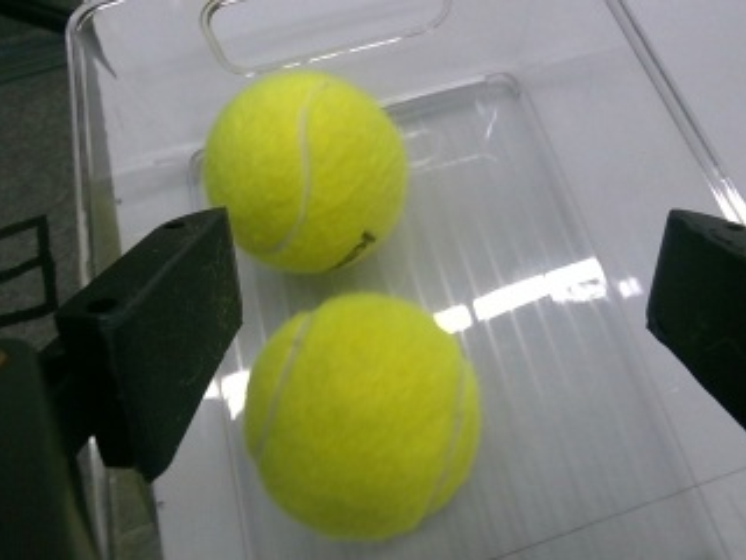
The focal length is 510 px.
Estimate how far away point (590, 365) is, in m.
0.182
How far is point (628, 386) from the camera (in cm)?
17.9
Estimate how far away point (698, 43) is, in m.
0.233
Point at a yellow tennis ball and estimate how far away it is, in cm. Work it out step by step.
Pixel: (304, 155)
Edges: (251, 85), (361, 255)
Apparent size = sqrt((361 - 251)^2 + (255 - 85)^2) = 202 px
True size: about 6.0 cm
Depth = focal length * true size / apparent size = 510 * 6.0 / 202 = 15.1 cm
